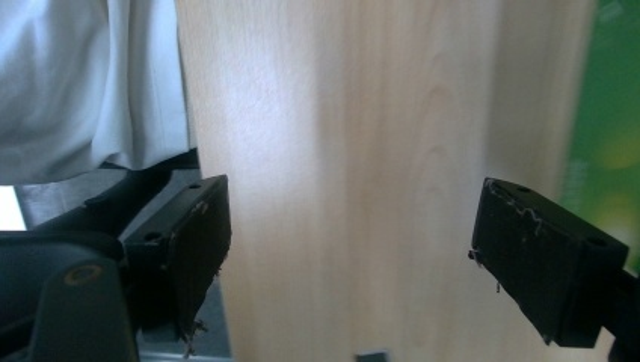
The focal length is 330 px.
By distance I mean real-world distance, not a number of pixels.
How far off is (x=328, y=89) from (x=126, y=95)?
0.131m

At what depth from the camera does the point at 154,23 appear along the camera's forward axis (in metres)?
0.191

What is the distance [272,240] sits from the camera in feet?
0.626

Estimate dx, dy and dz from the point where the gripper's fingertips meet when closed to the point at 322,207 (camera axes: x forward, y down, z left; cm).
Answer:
(6.9, 0.8, 0.7)

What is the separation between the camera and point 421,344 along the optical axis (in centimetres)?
20.5

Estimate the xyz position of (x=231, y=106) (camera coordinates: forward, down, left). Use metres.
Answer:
(0.168, -0.038, 0.045)

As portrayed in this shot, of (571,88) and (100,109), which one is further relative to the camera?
(100,109)

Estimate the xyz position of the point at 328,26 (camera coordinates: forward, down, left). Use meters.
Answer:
(0.153, -0.072, -0.004)

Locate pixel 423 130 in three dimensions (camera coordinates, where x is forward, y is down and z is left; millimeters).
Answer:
(164, -25, -52)

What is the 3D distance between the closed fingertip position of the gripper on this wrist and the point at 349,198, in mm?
66

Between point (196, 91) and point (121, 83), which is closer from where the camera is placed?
point (196, 91)

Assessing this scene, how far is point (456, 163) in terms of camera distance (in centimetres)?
16.7

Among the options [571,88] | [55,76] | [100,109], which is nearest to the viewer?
[571,88]

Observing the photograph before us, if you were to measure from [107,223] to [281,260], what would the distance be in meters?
0.212

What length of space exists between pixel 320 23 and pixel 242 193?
9.7 cm

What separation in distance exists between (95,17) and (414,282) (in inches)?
8.87

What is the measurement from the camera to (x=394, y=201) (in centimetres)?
17.7

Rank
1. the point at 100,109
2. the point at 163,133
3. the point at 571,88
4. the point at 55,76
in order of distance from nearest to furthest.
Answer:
the point at 571,88, the point at 55,76, the point at 100,109, the point at 163,133

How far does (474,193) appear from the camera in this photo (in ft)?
0.562

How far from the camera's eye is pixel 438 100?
0.520 ft

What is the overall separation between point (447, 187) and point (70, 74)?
21.4 cm

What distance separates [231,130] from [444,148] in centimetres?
11.0

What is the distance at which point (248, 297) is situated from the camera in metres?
0.205

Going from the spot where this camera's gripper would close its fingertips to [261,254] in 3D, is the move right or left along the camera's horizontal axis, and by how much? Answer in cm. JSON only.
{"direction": "left", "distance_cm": 4.3}

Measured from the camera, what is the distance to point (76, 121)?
0.206 metres

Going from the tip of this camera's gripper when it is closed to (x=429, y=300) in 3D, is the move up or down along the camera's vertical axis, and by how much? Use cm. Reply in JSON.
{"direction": "down", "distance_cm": 6.5}

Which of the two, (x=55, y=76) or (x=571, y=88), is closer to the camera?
(x=571, y=88)
